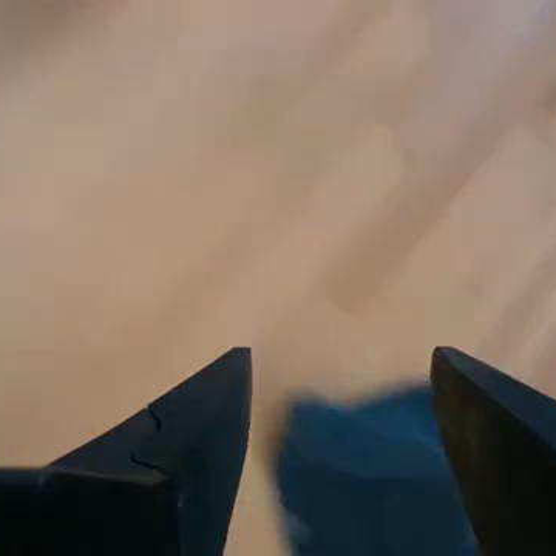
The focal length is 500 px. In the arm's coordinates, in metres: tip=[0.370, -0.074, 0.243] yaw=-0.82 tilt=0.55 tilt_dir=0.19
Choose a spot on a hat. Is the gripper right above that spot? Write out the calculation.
Hat: pixel (362, 462)
Going straight down, the gripper lands at: (186, 350)
Gap right in the picture ~ 0.108 m
Gap up in the picture ~ -0.073 m
Picture right, in the arm's axes = (cos(yaw), sin(yaw)) = (cos(-0.82), sin(-0.82)) = (0.682, -0.731)
Picture up, in the arm's axes = (-sin(yaw), cos(yaw)) = (0.731, 0.682)
Move = gap right * picture right + gap up * picture up = 0.108 * (0.682, -0.731) + (-0.073) * (0.731, 0.682) = (0.020, -0.129) m
Target = tip + move = (0.370, -0.074) + (0.020, -0.129) = (0.390, -0.203) m
Length of the move = sqrt(0.020**2 + (-0.129)**2) = 0.131 m
Lined up (within 0.02 m)? 0.131 >= 0.02, so no
